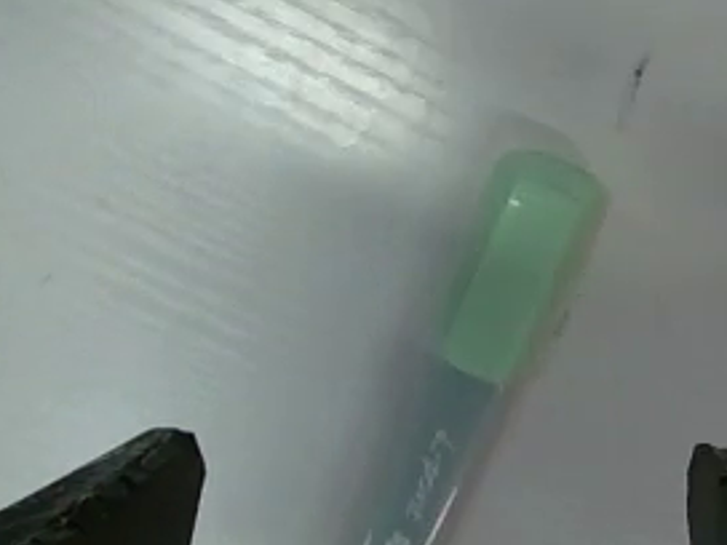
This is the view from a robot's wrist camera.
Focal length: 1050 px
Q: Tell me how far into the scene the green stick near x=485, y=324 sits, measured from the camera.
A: Depth: 0.226 meters.
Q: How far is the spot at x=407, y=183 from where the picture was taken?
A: About 0.232 meters from the camera.
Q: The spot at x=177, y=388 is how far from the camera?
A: Looks like 0.245 meters.
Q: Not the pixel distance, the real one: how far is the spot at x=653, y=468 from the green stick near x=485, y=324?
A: That's roughly 0.054 meters.
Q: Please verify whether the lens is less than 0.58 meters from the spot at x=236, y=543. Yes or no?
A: Yes
